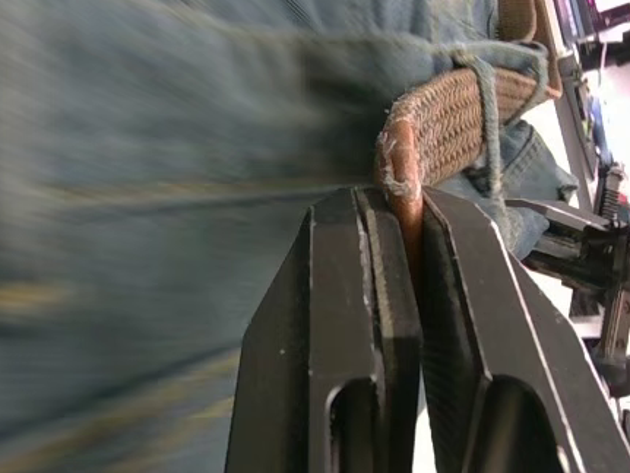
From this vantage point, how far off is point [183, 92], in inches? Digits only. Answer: 5.2
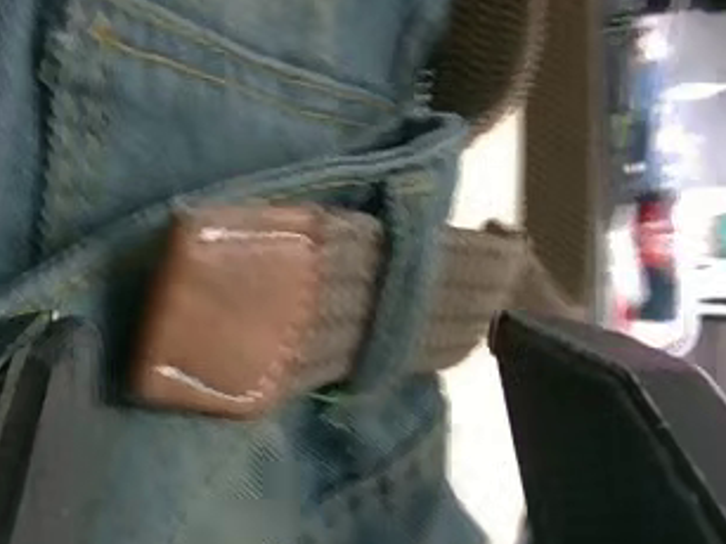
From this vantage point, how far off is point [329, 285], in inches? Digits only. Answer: 6.1
